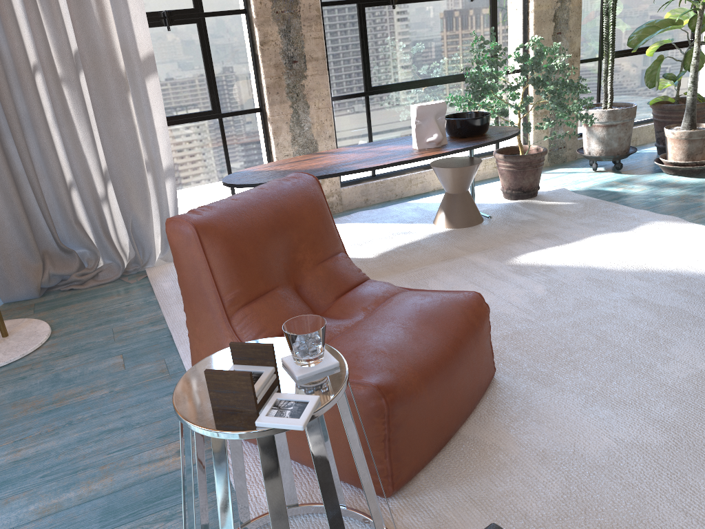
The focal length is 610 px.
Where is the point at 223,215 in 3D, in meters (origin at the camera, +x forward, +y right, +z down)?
(1.99, -0.42, -0.16)

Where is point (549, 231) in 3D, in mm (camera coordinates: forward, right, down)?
(3682, 1190, -201)

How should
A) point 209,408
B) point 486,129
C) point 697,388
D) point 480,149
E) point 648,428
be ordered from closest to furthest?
point 209,408 < point 648,428 < point 697,388 < point 486,129 < point 480,149

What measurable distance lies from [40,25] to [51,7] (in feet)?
0.37

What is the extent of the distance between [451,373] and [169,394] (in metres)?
1.15

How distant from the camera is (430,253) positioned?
3512 millimetres

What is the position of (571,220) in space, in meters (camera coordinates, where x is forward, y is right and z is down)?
(3.83, 1.37, -0.27)

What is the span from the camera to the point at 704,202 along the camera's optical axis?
392 centimetres

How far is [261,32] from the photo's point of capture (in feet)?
12.9

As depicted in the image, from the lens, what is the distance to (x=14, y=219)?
11.3ft

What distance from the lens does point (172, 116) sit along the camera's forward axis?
3938 millimetres

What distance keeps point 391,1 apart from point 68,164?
2435 mm

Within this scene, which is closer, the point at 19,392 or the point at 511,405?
the point at 511,405

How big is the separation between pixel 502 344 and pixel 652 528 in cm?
100

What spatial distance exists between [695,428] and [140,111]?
10.6ft

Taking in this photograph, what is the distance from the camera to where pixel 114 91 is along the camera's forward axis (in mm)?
3458

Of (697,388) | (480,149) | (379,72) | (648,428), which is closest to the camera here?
(648,428)

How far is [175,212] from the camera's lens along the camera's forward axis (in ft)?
12.6

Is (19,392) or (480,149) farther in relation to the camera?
(480,149)

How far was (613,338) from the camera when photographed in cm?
244

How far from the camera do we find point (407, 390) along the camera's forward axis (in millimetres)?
1717

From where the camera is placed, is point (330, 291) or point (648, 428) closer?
point (648, 428)

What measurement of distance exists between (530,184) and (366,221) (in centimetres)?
118
